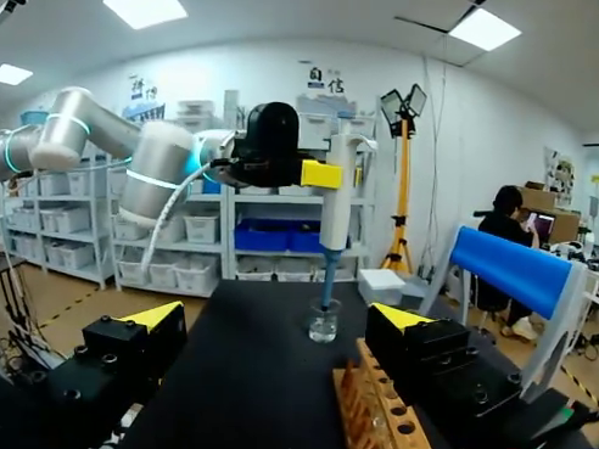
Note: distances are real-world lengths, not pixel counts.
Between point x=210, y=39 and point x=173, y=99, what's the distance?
Roughly 0.78 m
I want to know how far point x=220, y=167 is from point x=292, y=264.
Roughly 1.99 m
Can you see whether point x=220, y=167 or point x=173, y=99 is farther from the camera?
Point x=173, y=99
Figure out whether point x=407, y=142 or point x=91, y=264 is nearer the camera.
Point x=407, y=142
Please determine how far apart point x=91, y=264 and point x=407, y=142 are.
Roughly 3.42 m
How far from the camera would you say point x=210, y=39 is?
Roughly 2.11 m
